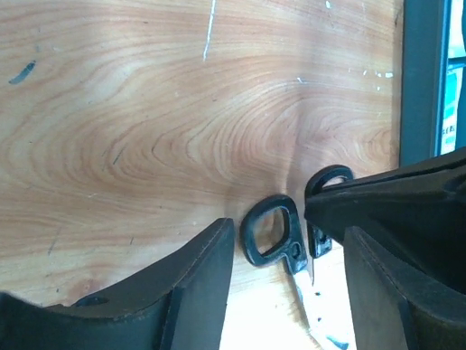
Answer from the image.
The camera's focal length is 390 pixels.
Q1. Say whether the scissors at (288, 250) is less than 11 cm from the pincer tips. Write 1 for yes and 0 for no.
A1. 1

